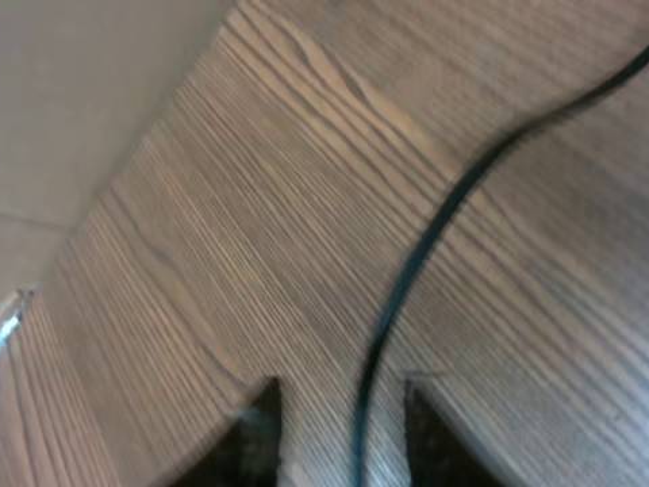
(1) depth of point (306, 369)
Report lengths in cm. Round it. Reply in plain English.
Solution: The range from the camera to point (306, 369) is 23 cm.
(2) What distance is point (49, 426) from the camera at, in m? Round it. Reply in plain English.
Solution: The camera is separated from point (49, 426) by 0.34 m.
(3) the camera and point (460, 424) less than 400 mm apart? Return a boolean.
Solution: True
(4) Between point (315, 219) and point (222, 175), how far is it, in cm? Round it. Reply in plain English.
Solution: Going straight from point (222, 175) to point (315, 219) covers 8 cm.
